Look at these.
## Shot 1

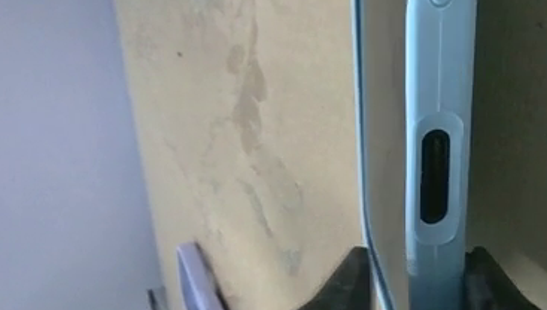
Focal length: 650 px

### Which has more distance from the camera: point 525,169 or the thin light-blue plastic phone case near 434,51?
point 525,169

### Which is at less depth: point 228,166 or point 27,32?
point 228,166

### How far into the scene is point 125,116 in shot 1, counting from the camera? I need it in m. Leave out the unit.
0.625

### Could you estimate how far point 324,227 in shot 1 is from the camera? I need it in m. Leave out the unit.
0.260

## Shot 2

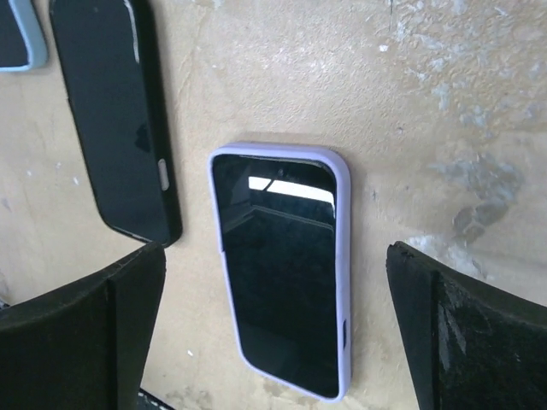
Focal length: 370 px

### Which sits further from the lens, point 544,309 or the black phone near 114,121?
black phone near 114,121

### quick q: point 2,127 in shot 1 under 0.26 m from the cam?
No

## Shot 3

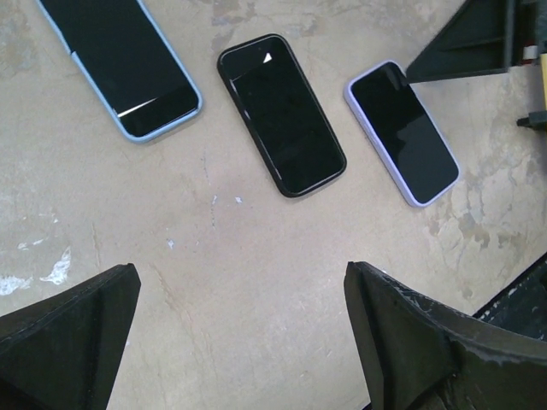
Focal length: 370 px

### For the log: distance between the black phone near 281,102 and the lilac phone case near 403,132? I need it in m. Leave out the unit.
0.135

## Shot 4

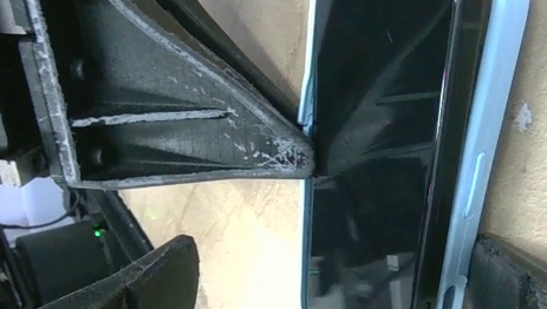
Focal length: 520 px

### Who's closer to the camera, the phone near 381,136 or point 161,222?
phone near 381,136

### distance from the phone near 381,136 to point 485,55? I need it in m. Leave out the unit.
0.038

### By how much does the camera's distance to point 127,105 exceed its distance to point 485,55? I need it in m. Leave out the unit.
0.062

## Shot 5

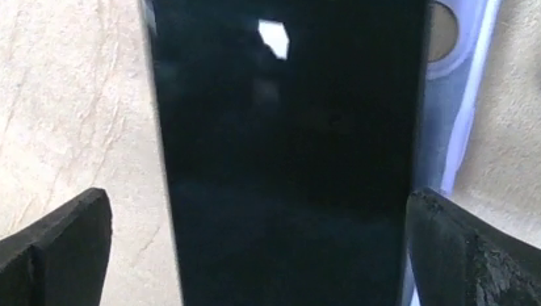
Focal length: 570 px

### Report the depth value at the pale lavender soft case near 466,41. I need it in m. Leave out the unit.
0.146

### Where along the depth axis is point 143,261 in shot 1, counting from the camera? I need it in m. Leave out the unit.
0.692

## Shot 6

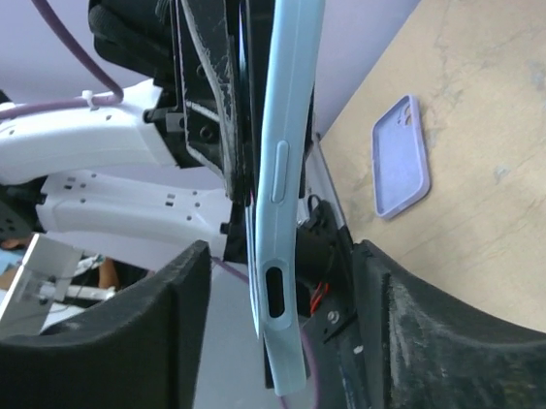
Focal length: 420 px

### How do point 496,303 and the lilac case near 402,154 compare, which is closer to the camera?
point 496,303

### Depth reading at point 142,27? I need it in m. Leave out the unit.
0.268

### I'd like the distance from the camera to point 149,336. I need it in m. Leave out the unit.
0.082

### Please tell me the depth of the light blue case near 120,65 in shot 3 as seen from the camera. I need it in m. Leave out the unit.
0.302

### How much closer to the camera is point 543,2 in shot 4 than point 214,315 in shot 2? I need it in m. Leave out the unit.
0.146

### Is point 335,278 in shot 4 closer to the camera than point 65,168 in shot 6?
Yes

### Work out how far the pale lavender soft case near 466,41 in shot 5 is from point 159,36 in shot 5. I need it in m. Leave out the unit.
0.080

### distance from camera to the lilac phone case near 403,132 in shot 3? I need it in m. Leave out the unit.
0.388

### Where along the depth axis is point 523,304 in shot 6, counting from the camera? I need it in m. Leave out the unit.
0.297

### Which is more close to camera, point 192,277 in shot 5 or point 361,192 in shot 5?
point 361,192 in shot 5

